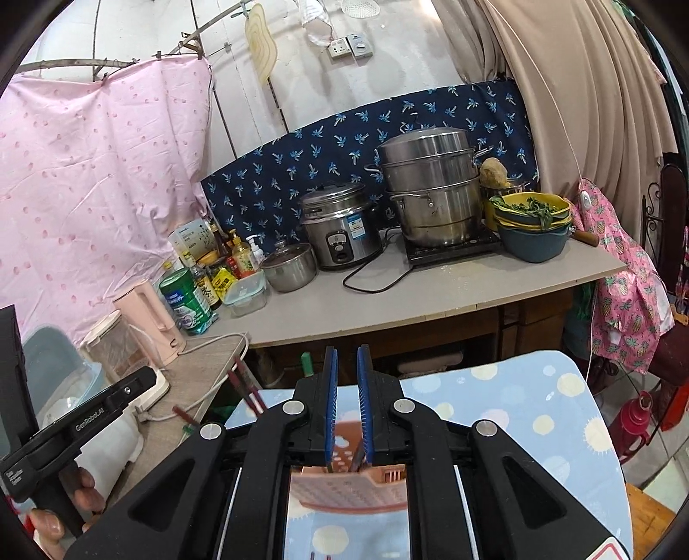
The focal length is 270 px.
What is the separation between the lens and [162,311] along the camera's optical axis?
0.58 m

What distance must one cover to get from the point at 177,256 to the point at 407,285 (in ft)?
3.01

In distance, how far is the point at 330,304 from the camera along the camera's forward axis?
71.6 centimetres

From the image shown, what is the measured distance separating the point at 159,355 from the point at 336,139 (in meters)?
0.96

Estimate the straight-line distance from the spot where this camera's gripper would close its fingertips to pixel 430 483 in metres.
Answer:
0.08

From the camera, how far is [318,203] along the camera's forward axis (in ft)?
2.61

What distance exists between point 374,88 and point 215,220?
0.95 meters

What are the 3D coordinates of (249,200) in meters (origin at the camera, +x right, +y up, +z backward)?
(-0.434, 0.401, -1.100)

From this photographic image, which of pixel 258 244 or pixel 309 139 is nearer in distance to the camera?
pixel 309 139

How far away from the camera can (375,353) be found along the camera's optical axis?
75.6 centimetres

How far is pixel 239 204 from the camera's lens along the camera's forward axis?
111.6 cm

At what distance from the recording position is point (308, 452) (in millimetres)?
64

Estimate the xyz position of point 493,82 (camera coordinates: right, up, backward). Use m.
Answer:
(0.574, 0.813, -0.685)

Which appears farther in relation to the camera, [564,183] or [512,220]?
[564,183]

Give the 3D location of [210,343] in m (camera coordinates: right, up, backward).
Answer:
(-0.377, -0.150, -0.662)

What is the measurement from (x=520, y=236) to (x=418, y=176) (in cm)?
30.5

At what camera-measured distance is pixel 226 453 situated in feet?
0.20

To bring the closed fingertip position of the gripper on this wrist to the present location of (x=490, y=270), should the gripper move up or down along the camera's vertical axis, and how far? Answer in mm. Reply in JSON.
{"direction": "up", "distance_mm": 87}

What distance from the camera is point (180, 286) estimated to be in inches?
28.49

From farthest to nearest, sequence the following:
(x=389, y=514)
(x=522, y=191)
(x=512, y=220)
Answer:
1. (x=522, y=191)
2. (x=512, y=220)
3. (x=389, y=514)

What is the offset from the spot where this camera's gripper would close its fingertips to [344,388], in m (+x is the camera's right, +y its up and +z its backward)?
(-0.005, -0.152, -0.356)

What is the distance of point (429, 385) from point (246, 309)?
604mm

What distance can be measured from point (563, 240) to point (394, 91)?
87.1 centimetres

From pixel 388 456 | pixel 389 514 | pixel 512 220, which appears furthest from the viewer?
pixel 512 220

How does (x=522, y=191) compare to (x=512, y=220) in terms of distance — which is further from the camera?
(x=522, y=191)

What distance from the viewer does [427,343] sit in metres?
0.72

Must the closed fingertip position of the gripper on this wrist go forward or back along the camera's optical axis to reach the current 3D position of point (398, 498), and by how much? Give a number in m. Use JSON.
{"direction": "forward", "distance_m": 0.106}
